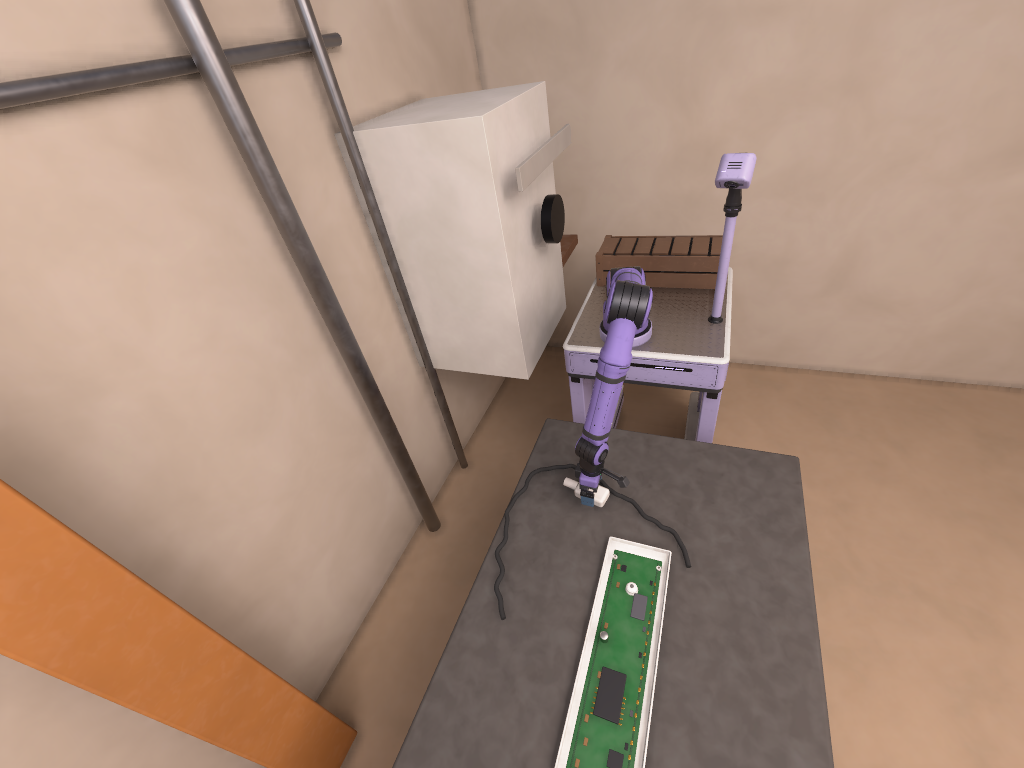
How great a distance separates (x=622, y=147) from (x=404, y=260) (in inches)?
53.59

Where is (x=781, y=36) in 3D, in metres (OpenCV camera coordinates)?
(1.110, -1.431, 1.819)

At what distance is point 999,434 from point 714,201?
1.79 metres

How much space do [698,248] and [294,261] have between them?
4.877 ft

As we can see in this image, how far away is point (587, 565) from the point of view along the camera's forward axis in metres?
1.24

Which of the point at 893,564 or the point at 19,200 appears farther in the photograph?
the point at 893,564

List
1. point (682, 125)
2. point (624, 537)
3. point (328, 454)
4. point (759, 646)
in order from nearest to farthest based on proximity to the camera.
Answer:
1. point (759, 646)
2. point (624, 537)
3. point (328, 454)
4. point (682, 125)

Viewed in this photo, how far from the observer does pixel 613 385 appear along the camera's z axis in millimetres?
1122

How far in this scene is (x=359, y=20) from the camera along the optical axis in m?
1.54

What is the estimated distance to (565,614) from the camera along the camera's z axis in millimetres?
1147

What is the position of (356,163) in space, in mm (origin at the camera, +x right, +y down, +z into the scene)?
(-532, -754, 1511)

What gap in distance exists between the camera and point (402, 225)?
5.353ft

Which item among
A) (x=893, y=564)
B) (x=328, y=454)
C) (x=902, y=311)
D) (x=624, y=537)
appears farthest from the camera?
(x=902, y=311)

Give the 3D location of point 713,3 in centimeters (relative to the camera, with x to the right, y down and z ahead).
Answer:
(83.4, -157.6, 182.9)

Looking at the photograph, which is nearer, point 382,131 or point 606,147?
point 382,131

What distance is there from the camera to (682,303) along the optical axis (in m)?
1.76

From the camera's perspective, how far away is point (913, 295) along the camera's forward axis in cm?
224.7

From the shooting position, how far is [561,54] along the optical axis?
213.0 cm

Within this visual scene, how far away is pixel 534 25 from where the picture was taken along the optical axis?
2095mm

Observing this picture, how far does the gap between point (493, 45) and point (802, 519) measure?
8.073ft

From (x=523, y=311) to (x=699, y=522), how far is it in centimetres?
97.9

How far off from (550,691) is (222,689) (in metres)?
0.81
